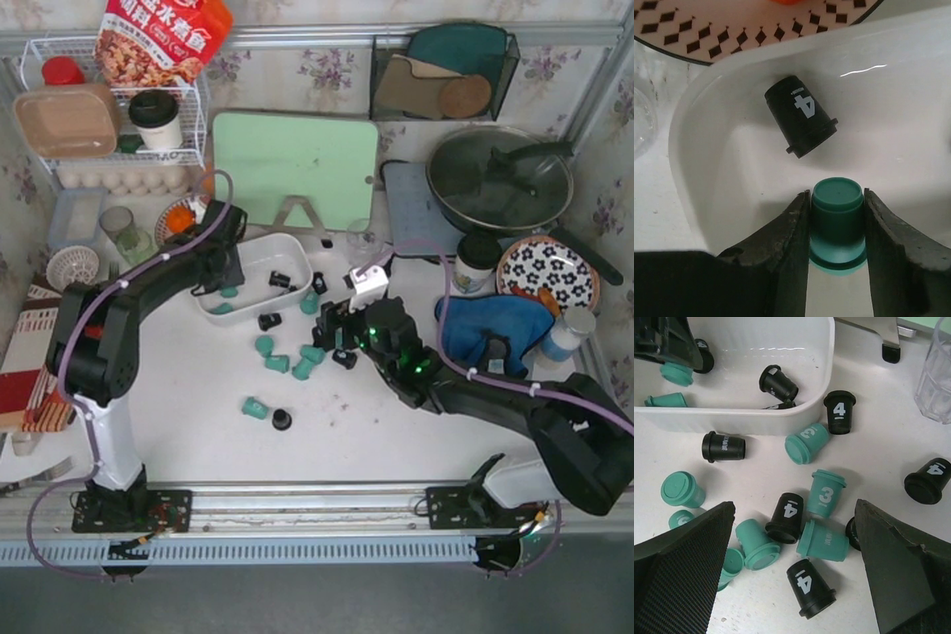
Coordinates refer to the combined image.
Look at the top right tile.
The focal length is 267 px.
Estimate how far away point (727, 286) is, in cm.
4.2
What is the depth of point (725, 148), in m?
0.18
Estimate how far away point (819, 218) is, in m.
0.13
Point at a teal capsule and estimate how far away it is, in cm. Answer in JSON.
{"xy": [837, 229], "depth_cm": 12.4}
